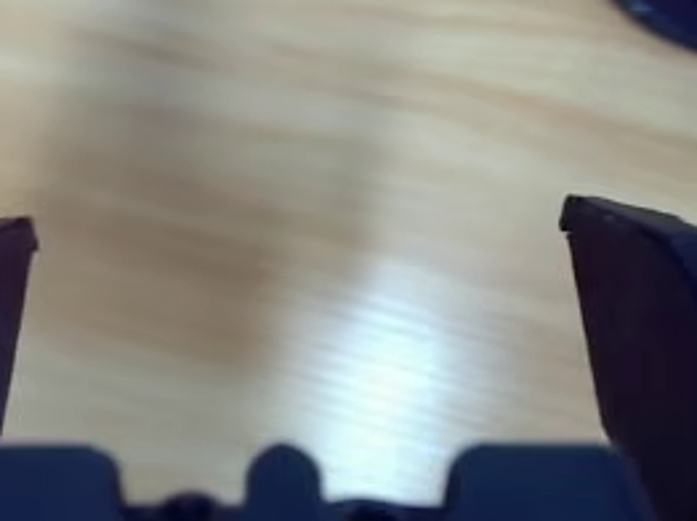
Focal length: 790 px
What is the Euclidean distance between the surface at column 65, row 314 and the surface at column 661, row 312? 21 cm
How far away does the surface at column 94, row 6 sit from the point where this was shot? 25 cm
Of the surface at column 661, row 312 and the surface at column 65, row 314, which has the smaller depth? the surface at column 661, row 312
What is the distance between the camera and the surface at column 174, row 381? 26 cm
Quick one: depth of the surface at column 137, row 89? 26 cm
